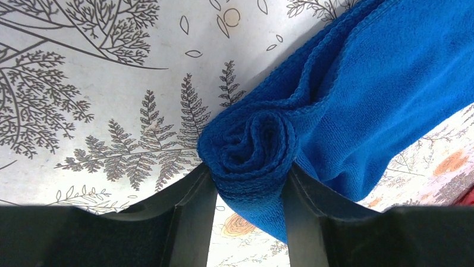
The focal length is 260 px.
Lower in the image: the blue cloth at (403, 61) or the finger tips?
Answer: In the image, the finger tips appear lower than the blue cloth at (403, 61).
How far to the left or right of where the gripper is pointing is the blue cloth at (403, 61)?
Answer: 8.8 centimeters right or so.
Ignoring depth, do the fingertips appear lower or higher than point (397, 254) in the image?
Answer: In the image, the fingertips appear higher than point (397, 254).
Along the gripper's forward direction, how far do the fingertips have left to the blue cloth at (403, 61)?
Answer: Roughly 4.1 centimeters ahead of the tips.
